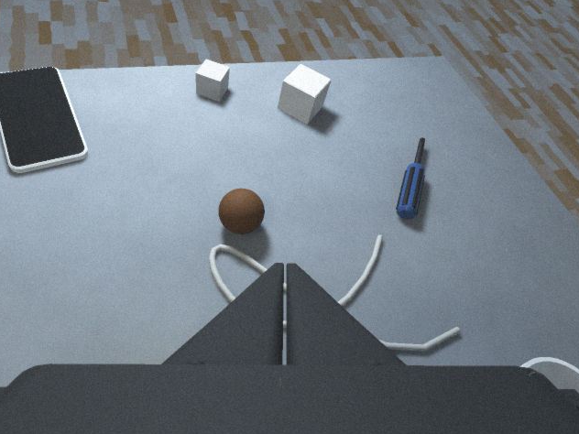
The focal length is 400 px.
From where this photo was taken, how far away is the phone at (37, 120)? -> 40.1 centimeters
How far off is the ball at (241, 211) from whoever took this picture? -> 34.9 centimeters
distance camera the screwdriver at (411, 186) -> 43.2 centimeters
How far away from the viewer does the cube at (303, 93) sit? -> 45.5 centimeters
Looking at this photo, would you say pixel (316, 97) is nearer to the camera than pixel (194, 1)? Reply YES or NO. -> YES
